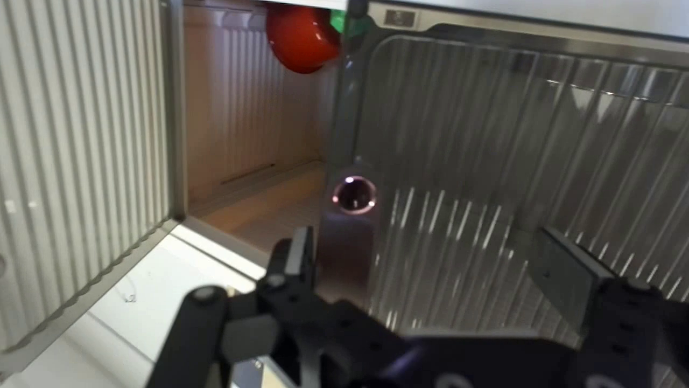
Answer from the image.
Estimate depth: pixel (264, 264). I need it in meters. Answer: 0.337 m
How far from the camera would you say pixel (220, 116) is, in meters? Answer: 0.430 m
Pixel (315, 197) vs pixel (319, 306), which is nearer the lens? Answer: Pixel (319, 306)
